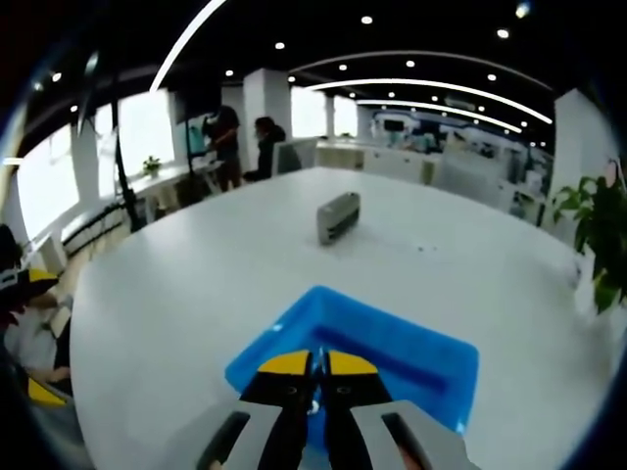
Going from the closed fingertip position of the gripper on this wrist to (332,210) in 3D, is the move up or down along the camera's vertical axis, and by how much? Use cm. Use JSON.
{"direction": "up", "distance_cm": 12.7}

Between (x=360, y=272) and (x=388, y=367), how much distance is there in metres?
0.154

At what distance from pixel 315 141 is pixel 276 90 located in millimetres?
2488

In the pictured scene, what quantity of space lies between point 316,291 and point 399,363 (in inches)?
4.32

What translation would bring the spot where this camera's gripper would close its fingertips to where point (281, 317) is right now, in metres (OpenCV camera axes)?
(-0.034, -0.002, 0.046)

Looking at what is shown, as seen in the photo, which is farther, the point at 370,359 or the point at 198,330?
the point at 198,330

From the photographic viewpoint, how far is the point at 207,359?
0.572 ft

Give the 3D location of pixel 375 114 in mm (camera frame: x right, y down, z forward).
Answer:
(1644, -3756, 4706)

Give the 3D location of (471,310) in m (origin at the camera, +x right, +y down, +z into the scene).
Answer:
(0.212, 0.084, 0.216)

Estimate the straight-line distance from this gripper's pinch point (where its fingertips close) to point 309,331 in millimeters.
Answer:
82

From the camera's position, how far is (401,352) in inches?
6.51

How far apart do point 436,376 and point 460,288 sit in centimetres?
16.3

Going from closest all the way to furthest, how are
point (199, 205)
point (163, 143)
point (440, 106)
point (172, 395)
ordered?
point (172, 395)
point (199, 205)
point (163, 143)
point (440, 106)

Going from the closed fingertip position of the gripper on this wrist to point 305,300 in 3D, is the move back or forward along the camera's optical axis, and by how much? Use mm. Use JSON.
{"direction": "forward", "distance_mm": 62}

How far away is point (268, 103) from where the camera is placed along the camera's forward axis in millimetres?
3028

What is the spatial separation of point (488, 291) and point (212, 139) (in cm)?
253.5

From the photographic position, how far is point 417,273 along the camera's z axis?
29.2 cm

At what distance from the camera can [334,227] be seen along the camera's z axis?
0.356 metres

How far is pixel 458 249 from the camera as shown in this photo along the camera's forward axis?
1.145 feet

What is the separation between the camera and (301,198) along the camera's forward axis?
604mm

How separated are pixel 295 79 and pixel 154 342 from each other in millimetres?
5492

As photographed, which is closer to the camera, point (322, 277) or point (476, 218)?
point (322, 277)

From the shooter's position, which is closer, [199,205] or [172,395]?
[172,395]

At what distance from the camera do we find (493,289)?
0.243 metres

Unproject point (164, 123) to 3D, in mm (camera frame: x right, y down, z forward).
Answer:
(-2835, -2337, 2538)

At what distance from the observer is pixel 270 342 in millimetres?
156

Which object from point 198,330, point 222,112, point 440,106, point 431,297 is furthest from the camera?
point 440,106
